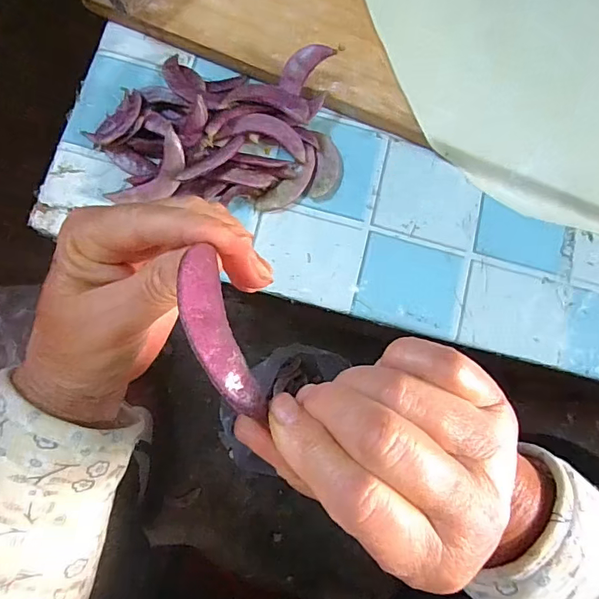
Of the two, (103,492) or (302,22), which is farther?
(302,22)

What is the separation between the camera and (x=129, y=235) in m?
0.195

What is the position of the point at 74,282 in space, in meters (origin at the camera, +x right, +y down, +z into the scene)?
(-0.101, -0.008, 0.209)

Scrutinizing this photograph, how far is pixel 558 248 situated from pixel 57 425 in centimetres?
44.3

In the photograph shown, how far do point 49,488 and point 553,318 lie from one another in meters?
0.421

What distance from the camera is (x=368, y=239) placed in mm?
425

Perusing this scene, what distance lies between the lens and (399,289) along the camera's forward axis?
422 millimetres

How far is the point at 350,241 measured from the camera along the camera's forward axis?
42.4 centimetres

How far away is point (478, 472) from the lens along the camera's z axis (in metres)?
0.154

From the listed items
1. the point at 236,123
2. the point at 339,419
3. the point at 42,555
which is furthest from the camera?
the point at 236,123

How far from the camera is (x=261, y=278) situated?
7.94 inches

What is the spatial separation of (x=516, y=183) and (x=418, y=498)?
1.284 feet

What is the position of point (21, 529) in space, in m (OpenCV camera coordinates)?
(-0.136, 0.113, 0.227)

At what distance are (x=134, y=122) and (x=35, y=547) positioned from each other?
0.320 meters

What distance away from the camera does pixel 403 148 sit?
44.5 centimetres

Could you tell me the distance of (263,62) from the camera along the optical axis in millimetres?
426

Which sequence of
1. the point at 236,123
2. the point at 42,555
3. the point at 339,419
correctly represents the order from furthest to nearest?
the point at 236,123 > the point at 42,555 > the point at 339,419

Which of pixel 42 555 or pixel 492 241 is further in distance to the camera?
pixel 492 241

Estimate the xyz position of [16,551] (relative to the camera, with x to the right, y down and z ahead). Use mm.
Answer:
(-139, 124, 228)

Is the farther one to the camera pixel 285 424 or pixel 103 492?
pixel 103 492

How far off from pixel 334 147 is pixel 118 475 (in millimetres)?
327

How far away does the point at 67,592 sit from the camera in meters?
0.253
